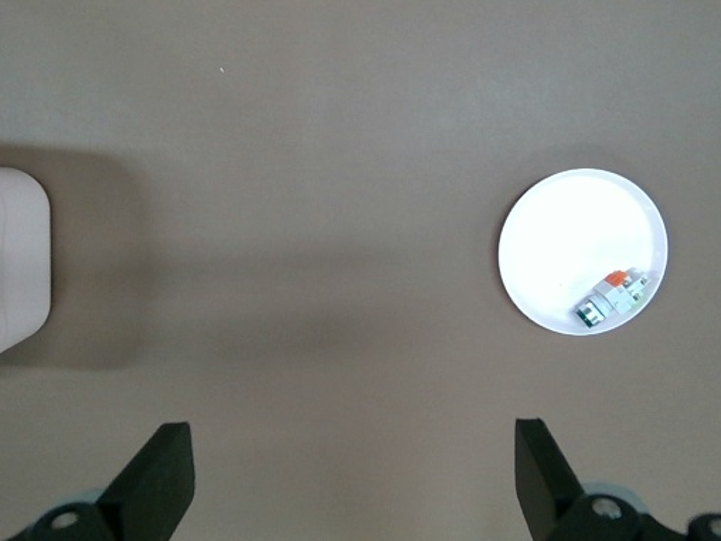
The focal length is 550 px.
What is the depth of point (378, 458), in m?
0.65
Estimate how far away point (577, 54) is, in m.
0.59
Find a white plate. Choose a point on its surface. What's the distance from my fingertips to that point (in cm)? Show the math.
Where the fingertips would meet: pixel (354, 431), depth ≈ 16.4 cm
White plate: pixel (582, 225), depth ≈ 60.7 cm
Forward = object depth − fingertip depth = 60.7 − 16.4 = 44.3 cm
Right of the fingertips ≈ 22.4 cm
Down from the fingertips ≈ -6.6 cm
Straight-line distance = √(forward² + right² + down²) = √(44.3² + 22.4² + (-6.6)²) = 50.1 cm
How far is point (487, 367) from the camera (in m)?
0.63
